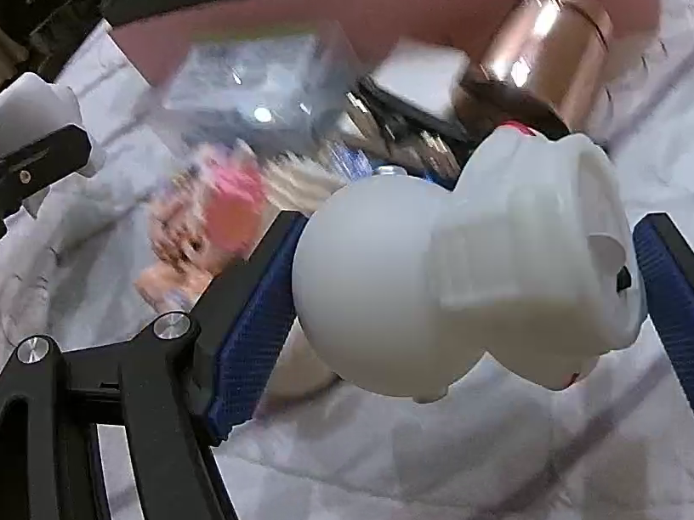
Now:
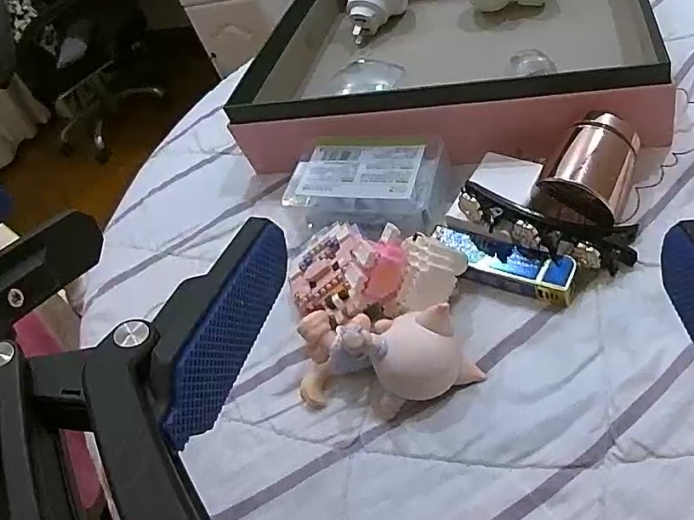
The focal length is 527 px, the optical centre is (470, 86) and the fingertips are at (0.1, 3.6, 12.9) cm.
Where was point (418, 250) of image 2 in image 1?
[280, 179]
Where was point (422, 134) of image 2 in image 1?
[317, 19]
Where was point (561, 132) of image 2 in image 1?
[499, 9]
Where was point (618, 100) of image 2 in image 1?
out of view
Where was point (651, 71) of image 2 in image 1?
out of view
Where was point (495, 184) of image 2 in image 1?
[402, 84]
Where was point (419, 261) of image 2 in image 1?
[279, 195]
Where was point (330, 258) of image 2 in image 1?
[186, 192]
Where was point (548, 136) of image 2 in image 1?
[484, 15]
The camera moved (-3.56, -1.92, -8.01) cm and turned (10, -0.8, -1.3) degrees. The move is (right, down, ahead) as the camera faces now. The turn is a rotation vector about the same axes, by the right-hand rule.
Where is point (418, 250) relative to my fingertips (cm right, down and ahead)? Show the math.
Match in image 1: (280, 179)
Lens distortion: small
Without the rotation = (280, 179) rotated by (-10, 0.8, 1.3) degrees = (276, 273)
Shift in x = 276 - 418 = -142 px
Pixels from centre = 276 - 470 = -194 px
Depth = (focal length × move right - pixels from centre × move ahead) / shift = (527 × (-3.56) - (-194) × (-8.01)) / (-142) = (-1876.12 - 1553.94) / (-142) = -3430.06 / (-142) = 24.2 cm
Right of the camera ≈ -2.5 cm
Down from the camera ≈ 7.8 cm
Offset = (right, down, depth) - fingertips = (-2.5, 7.8, 24.2) - (0.1, 3.6, 12.9) = (-2.6, 4.2, 11.3) cm
Between the fingers? no
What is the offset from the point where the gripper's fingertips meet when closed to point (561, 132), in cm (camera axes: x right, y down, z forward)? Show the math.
Match in image 1: (499, 9)
Lens distortion: small
Without the rotation = (499, 9) rotated by (-10, 0.8, 1.3) degrees = (507, 102)
Shift in x = 507 - 561 = -54 px
Pixels from centre = 507 - 470 = 37 px
Depth = (focal length × move right - pixels from centre × move ahead) / shift = (527 × (-3.56) - 37 × (-8.01)) / (-54) = (-1876.12 - (-296.37)) / (-54) = -1579.75 / (-54) = 29.3 cm
Right of the camera = (x - centre x) × depth / focal length = (561 - 470) × 29.3 / 527 = 5.1 cm
Down from the camera = (y - centre y) × depth / focal length = (132 - 86) × 29.3 / 527 = 2.6 cm
Offset = (right, down, depth) - fingertips = (5.1, 2.6, 29.3) - (0.1, 3.6, 12.9) = (5.0, -1.0, 16.4) cm
Between the fingers? no
